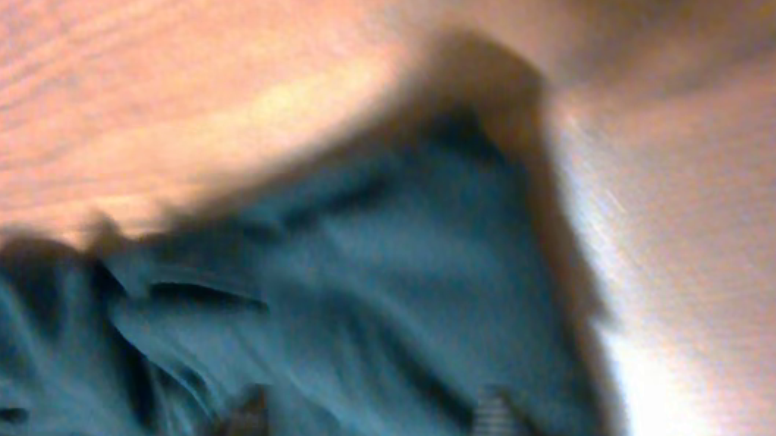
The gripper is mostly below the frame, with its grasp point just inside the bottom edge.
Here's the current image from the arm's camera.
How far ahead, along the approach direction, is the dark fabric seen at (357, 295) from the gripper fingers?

Around 6.7 cm to go.

